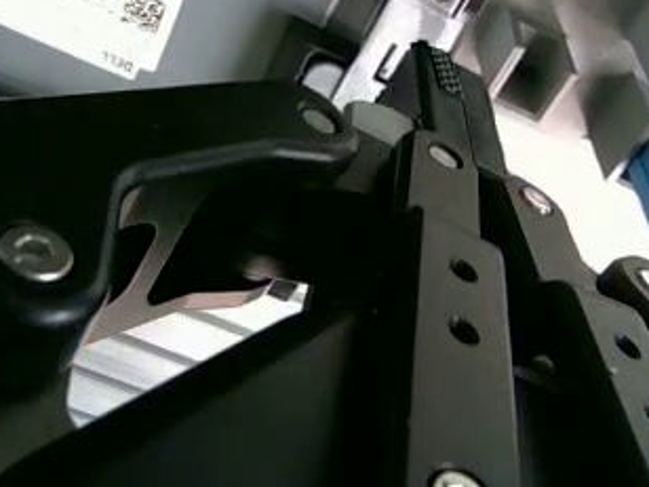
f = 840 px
Between the spot at (x=55, y=133) and the spot at (x=76, y=452), what's closest to the camera? Reply in plain English.
Pretty sure it's the spot at (x=76, y=452).
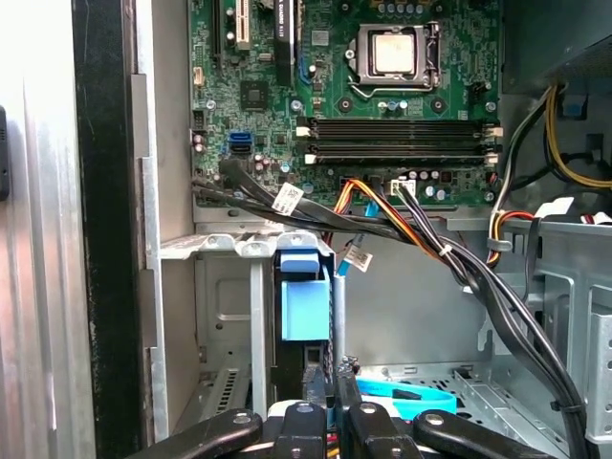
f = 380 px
Between the spot at (x=137, y=179) and the spot at (x=309, y=138), what's closest to the camera? Reply in plain English.
Pretty sure it's the spot at (x=137, y=179).
